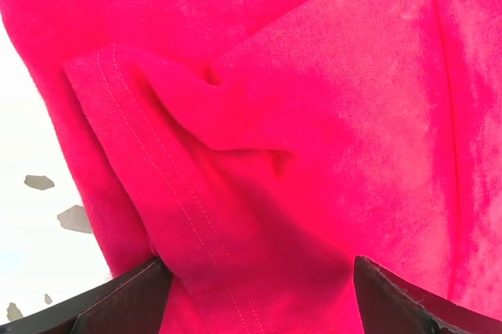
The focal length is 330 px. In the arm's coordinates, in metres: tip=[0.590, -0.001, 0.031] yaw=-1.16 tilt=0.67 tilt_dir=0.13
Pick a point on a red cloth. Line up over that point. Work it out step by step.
Red cloth: pixel (253, 142)
Going straight down, the gripper lands at: (260, 261)
Gap right in the picture ≈ -0.005 m
Gap up in the picture ≈ 0.052 m
Picture right, in the arm's axes = (cos(yaw), sin(yaw)) = (cos(-1.16), sin(-1.16)) = (0.399, -0.917)
Picture up, in the arm's axes = (-sin(yaw), cos(yaw)) = (0.917, 0.399)
Move = gap right × picture right + gap up × picture up = -0.005 × (0.399, -0.917) + 0.052 × (0.917, 0.399) = (0.046, 0.025) m
Target = tip + move = (0.590, -0.001) + (0.046, 0.025) = (0.636, 0.024) m
Length of the move = √(0.046² + 0.025²) = 0.052 m
Lined up before the move (within 0.02 m)? 0.052 ≥ 0.02, so no
